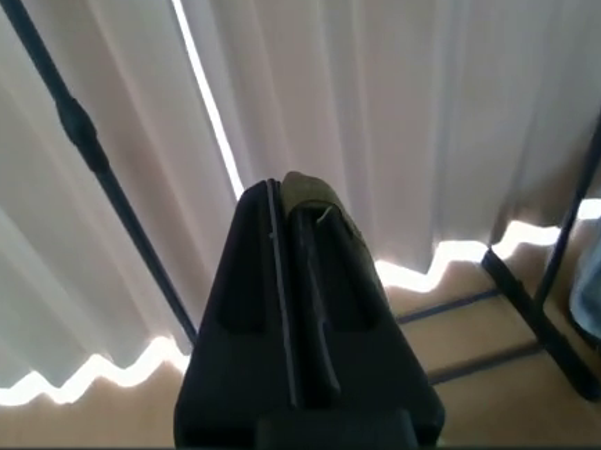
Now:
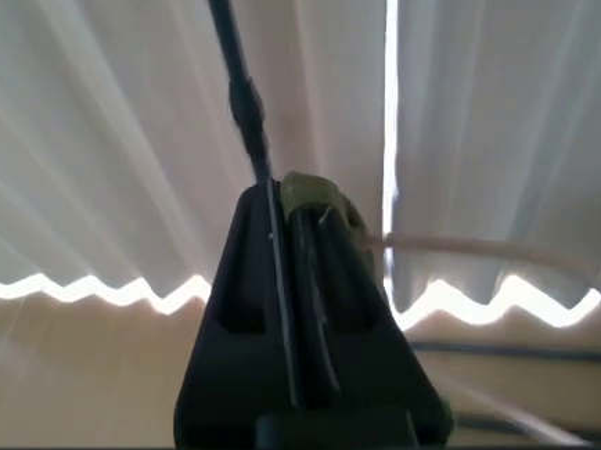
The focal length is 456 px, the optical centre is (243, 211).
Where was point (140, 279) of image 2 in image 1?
[33, 372]
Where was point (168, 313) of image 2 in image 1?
[72, 401]
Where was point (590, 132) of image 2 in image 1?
[377, 113]
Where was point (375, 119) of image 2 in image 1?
[210, 136]
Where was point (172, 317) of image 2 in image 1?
[77, 404]
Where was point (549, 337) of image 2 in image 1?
[420, 301]
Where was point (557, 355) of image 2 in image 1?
[429, 313]
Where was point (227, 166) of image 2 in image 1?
[93, 217]
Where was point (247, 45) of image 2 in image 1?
[78, 91]
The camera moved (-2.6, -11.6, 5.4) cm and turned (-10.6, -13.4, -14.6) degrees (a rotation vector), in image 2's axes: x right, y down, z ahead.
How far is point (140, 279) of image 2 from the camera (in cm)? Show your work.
Match in image 1: (33, 372)
Lens distortion: small
Without the rotation = (33, 372) rotated by (10.6, 13.4, 14.6) degrees = (137, 236)
Shift in y = 236 − 279 = -43 px
Pixels from centre = 236 − 211 = 25 px
Depth = (focal length × move down − pixels from centre × move ahead) / shift = (456 × (-11.6) − 25 × 5.4) / (-43) = (-5289.6 − 135) / (-43) = -5424.6 / (-43) = 126.2 cm
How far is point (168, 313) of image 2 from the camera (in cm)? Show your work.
Match in image 1: (72, 401)
Lens distortion: small
Without the rotation = (72, 401) rotated by (10.6, 13.4, 14.6) degrees = (163, 270)
Shift in y = 270 − 313 = -43 px
Pixels from centre = 270 − 211 = 59 px
Depth = (focal length × move down − pixels from centre × move ahead) / shift = (456 × (-11.6) − 59 × 5.4) / (-43) = (-5289.6 − 318.6) / (-43) = -5608.2 / (-43) = 130.4 cm
